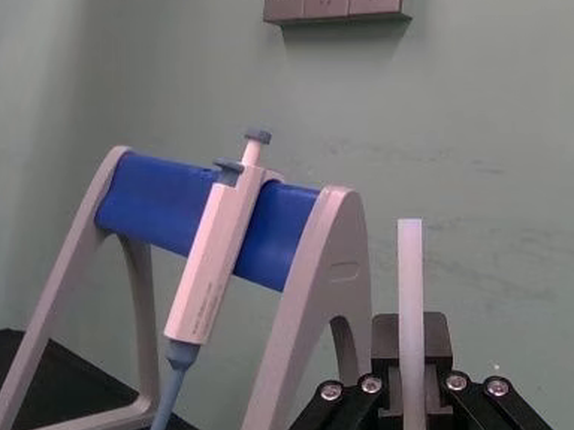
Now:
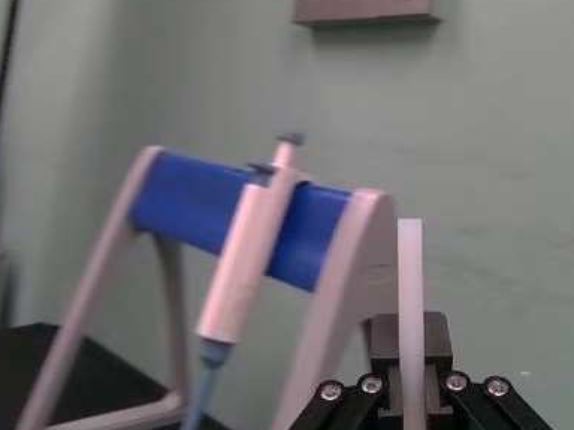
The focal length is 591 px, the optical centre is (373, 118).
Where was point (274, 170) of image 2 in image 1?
[241, 169]
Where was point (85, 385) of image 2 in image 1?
[51, 392]
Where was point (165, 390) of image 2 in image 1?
[133, 394]
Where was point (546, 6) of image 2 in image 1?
[514, 4]
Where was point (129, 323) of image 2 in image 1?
[99, 327]
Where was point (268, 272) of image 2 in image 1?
[235, 272]
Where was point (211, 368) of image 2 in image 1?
[179, 370]
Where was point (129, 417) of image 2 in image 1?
[97, 422]
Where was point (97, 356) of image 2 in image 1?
[64, 361]
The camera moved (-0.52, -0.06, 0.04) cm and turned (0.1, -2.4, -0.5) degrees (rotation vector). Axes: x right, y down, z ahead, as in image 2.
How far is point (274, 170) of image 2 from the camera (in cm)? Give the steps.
In image 1: (241, 169)
Lens distortion: small
With the camera's turn undone = (241, 169) rotated by (-0.1, 2.4, 0.5) degrees = (266, 169)
Disparity in x = 266 − 274 = -8 px, too small to triangulate
Depth by eye ≈ 39.3 cm
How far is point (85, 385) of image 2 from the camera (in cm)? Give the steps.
In image 1: (51, 392)
Lens distortion: small
With the camera's turn undone = (51, 392) rotated by (-0.1, 2.4, 0.5) degrees = (80, 385)
Disparity in x = 80 − 85 = -5 px, too small to triangulate
Depth by eye ≈ 62.6 cm
